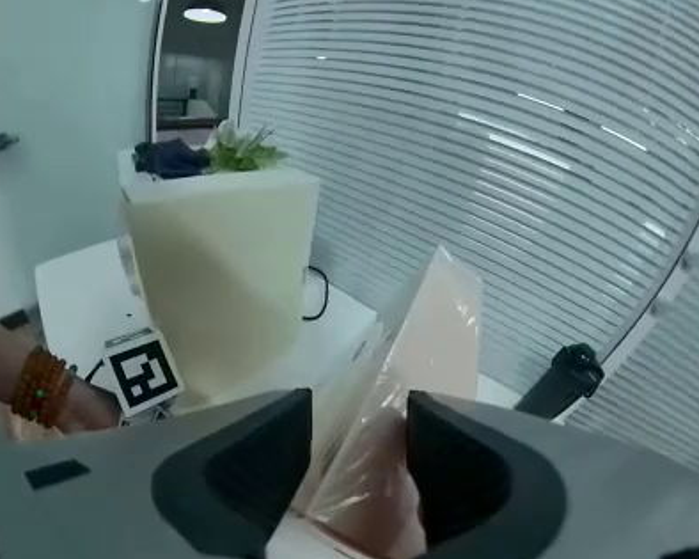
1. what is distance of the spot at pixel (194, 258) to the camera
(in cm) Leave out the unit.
26.9
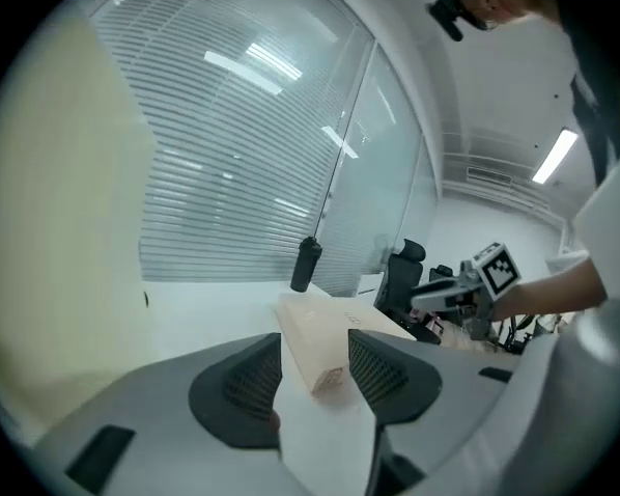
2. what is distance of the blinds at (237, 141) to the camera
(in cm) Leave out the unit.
39.8
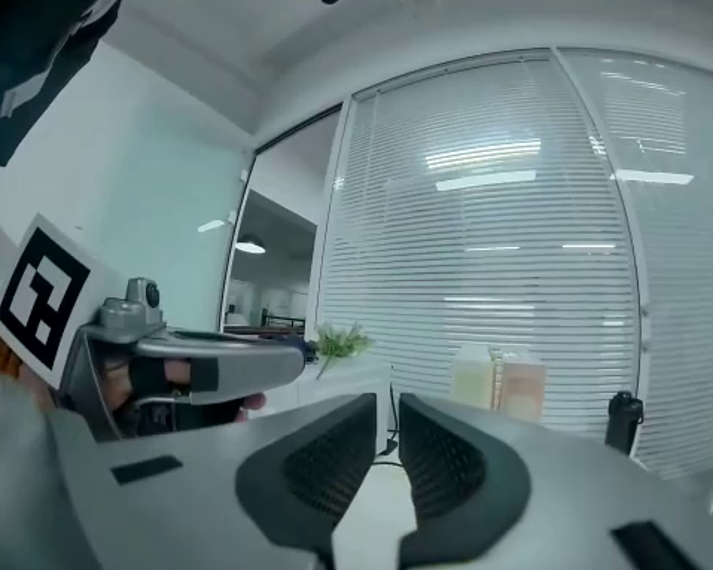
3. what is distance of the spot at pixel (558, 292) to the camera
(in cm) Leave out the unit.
46.7
